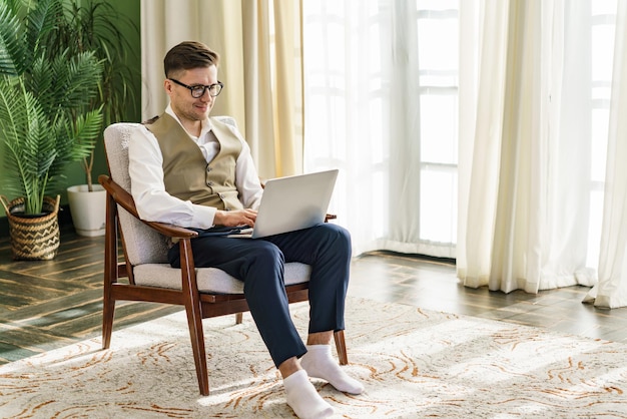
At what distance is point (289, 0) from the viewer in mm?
4520

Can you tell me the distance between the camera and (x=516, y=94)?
3.83 metres

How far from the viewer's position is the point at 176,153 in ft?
9.78

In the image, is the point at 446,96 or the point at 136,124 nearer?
the point at 136,124

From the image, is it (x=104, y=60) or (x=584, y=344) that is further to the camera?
(x=104, y=60)

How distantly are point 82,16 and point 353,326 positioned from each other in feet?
9.19

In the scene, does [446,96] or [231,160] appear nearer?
[231,160]

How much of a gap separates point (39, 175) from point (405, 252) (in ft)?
6.39

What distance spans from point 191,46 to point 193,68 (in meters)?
0.09

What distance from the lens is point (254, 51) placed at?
461 centimetres

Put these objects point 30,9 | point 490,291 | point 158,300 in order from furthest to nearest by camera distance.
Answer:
point 30,9 > point 490,291 > point 158,300

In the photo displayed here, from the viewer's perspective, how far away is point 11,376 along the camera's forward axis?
2.92 meters

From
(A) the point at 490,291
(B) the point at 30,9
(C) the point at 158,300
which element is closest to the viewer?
(C) the point at 158,300

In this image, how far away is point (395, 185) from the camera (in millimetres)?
4688

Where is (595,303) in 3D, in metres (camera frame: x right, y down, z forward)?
(1.17, 0.39, 3.71)

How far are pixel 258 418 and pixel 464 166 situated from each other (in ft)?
6.37

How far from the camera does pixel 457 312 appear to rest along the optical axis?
144 inches

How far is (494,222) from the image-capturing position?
399cm

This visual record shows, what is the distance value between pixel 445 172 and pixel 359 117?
1.72 feet

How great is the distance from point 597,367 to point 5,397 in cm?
189

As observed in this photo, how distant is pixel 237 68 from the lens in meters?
4.74

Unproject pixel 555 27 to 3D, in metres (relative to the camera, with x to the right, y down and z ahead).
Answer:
(1.04, -0.78, 3.82)

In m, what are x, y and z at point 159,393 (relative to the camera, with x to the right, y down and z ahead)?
(-0.48, 0.57, 2.76)
